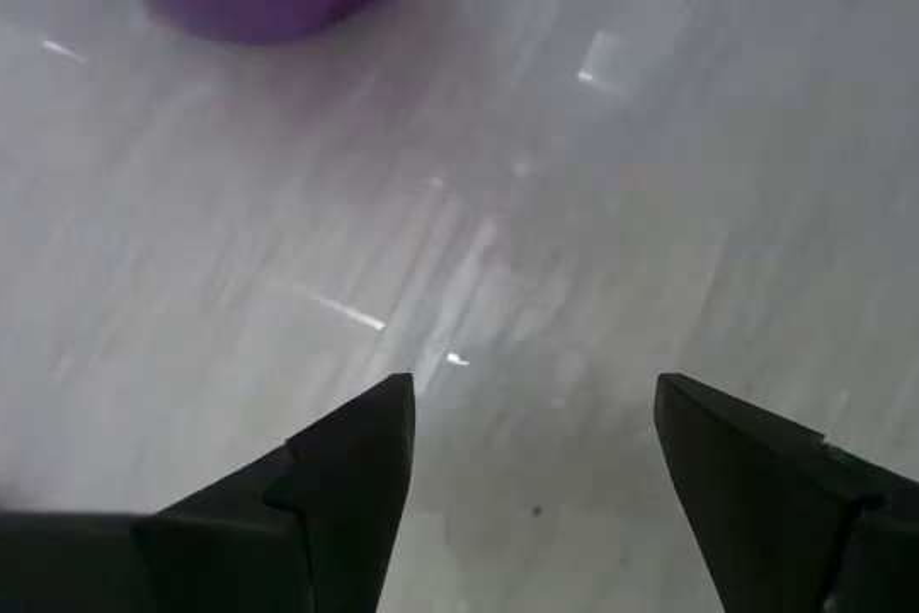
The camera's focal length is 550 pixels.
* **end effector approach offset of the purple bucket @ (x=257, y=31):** 9.5 cm.
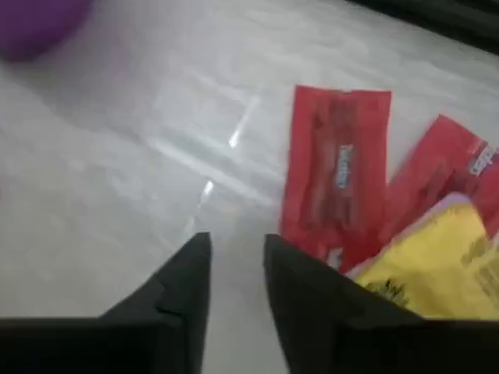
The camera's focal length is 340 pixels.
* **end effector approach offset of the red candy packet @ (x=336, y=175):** 8.3 cm.
